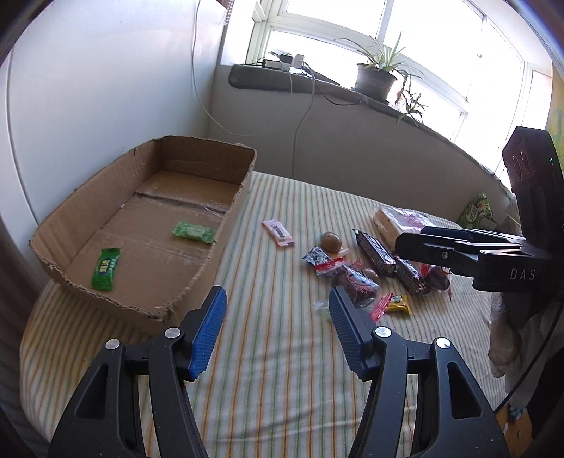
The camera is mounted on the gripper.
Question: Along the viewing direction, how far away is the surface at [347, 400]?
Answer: Maybe 12.8 cm.

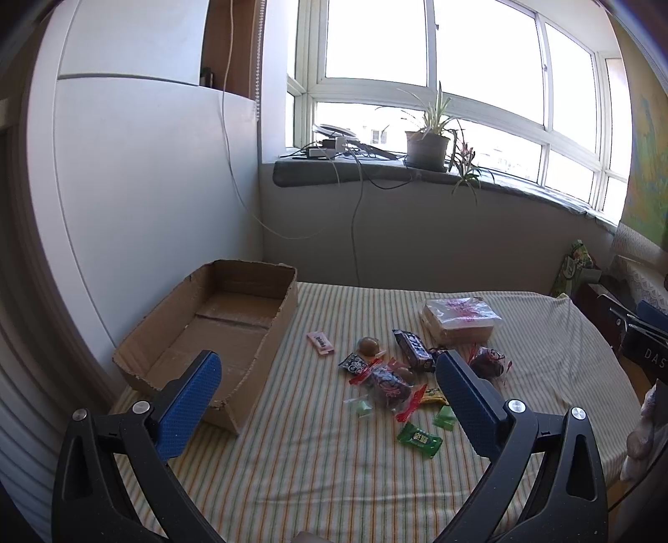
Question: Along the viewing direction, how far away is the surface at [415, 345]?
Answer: Maybe 31.1 cm.

